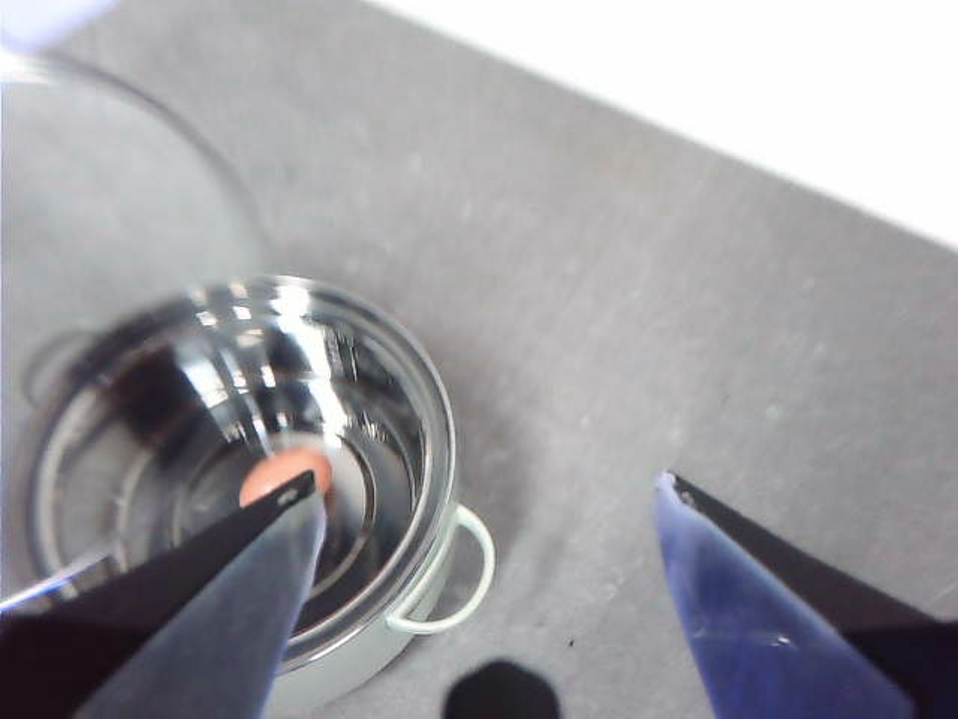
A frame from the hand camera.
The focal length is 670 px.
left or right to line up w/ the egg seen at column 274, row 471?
Left

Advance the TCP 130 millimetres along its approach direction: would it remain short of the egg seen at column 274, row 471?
Yes

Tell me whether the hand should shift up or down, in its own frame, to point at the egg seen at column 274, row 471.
Down

